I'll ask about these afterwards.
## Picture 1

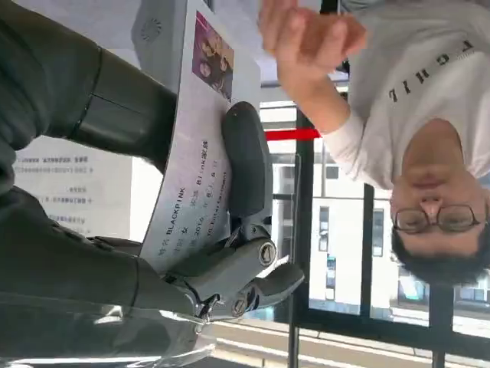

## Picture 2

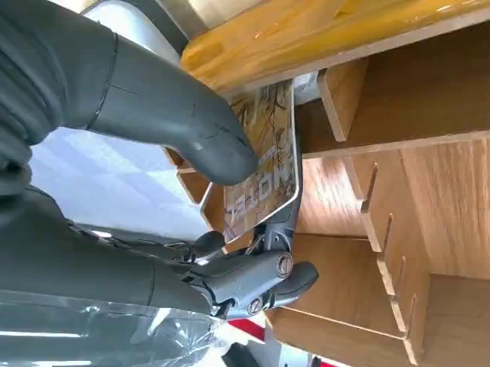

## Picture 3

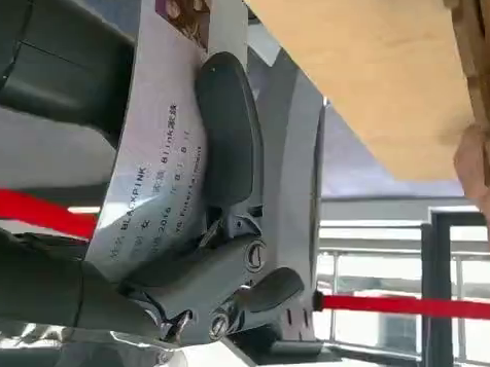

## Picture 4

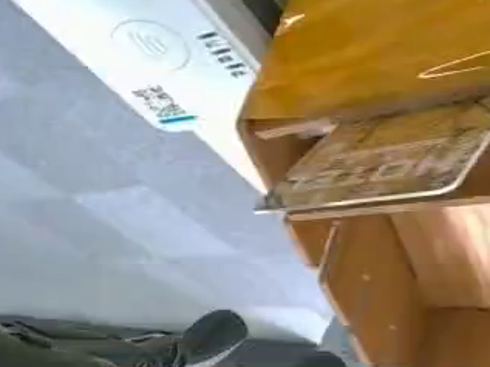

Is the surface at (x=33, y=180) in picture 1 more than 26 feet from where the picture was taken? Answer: no
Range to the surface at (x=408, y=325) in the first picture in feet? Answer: 9.9
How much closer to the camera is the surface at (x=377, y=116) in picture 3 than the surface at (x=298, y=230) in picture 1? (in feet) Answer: 9.7
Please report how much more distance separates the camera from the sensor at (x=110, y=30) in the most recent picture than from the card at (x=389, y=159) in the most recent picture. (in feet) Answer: 0.4
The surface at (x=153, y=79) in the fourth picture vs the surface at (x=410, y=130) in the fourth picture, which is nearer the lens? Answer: surface at (x=410, y=130) in the fourth picture
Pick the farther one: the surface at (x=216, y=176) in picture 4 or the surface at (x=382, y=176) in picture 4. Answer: surface at (x=216, y=176) in picture 4
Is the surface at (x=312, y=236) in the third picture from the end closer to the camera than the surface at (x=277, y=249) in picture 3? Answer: yes
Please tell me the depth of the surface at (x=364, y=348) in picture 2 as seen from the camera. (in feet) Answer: 0.8
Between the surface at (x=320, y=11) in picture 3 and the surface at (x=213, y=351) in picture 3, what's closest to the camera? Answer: surface at (x=320, y=11) in picture 3
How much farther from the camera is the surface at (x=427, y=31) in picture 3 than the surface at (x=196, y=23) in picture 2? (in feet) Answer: 0.3
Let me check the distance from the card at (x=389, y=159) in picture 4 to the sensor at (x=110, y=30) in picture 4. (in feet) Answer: 0.5
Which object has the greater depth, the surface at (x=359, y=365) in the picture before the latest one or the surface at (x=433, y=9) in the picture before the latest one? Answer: surface at (x=359, y=365) in the picture before the latest one
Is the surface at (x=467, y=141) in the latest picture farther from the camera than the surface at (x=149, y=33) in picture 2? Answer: no
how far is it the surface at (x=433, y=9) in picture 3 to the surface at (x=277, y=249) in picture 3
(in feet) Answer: 3.2
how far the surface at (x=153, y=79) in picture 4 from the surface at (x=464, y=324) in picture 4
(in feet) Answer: 0.5
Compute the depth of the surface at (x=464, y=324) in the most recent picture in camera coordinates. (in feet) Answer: 0.9
